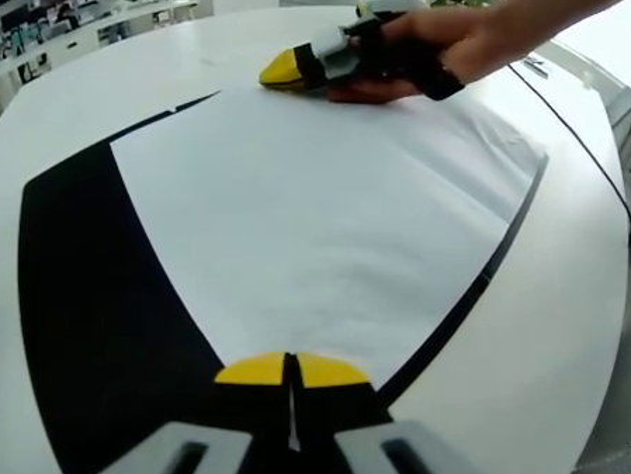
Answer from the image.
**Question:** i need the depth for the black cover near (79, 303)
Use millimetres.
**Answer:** Looks like 126 millimetres.

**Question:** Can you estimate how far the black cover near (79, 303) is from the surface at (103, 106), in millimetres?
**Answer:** I'd say 302 millimetres.

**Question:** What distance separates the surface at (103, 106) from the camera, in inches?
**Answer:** Around 11.3 inches.

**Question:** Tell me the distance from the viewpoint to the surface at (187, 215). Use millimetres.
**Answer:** It's 172 millimetres away.

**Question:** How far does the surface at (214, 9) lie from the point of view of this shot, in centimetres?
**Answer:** It's 195.2 centimetres away.

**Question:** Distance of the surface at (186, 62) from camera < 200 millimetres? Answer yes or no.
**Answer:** No

